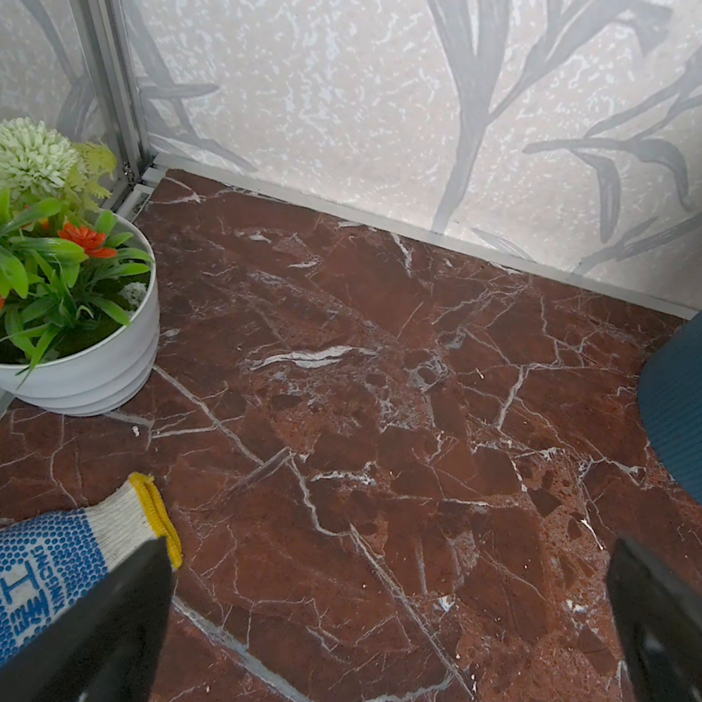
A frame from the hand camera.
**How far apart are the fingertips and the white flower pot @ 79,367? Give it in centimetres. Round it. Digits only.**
28

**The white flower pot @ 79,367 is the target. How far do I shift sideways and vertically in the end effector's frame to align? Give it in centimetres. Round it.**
left 19, down 7

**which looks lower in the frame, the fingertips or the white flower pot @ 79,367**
the fingertips

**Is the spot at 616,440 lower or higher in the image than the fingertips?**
higher

